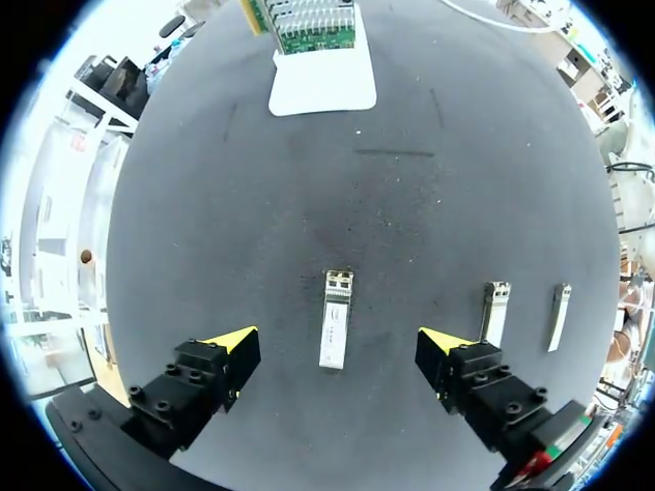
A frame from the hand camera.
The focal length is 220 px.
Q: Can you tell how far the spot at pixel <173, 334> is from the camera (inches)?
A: 5.1
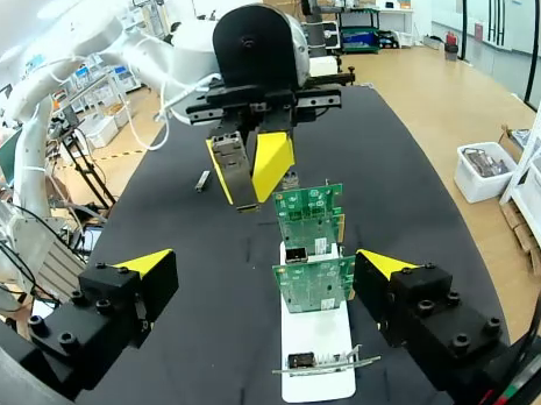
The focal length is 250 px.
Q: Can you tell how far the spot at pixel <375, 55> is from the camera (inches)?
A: 112.8
